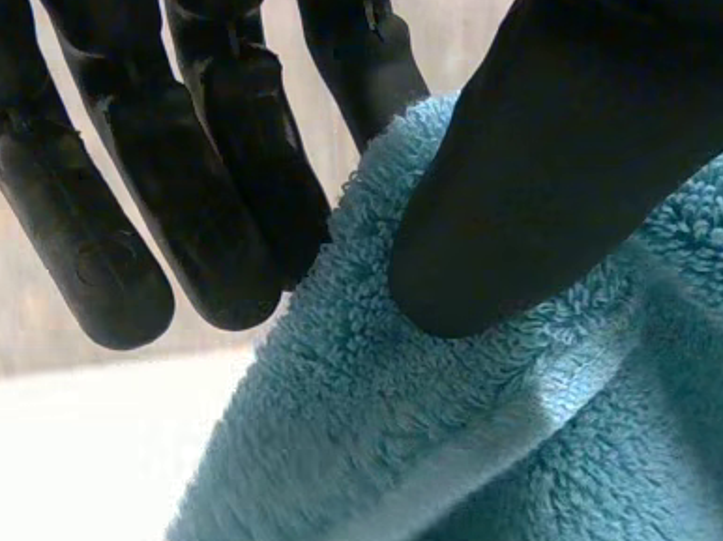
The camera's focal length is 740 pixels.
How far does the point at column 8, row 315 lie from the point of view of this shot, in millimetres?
624 mm
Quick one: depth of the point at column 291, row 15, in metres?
0.653 m
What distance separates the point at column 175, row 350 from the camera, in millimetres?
672 mm
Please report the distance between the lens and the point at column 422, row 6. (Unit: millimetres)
686 mm
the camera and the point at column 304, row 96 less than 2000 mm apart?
yes
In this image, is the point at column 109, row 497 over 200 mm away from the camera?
yes
